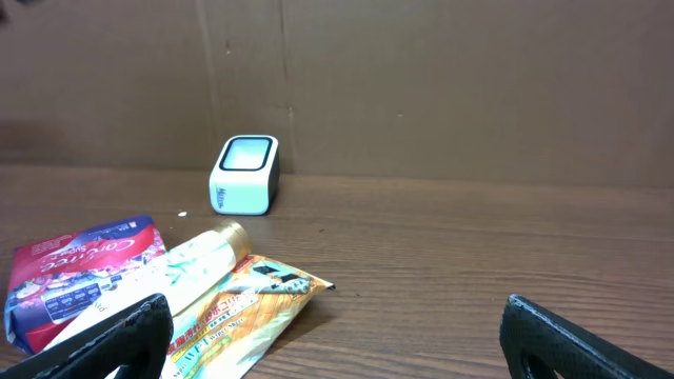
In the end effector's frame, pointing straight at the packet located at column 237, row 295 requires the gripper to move down.
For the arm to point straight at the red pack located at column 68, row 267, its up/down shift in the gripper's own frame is 13 cm down.
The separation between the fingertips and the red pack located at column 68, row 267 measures 33 cm.
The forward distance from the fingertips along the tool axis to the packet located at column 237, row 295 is 16 cm.
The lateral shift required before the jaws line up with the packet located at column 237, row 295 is 8 cm to the left.
